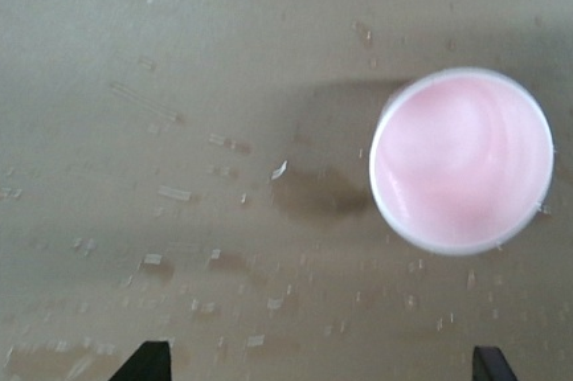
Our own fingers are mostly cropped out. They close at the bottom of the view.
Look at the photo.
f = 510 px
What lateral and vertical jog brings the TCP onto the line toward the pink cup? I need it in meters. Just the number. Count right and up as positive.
+0.07, +0.06
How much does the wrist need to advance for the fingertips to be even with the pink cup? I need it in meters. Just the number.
0.12
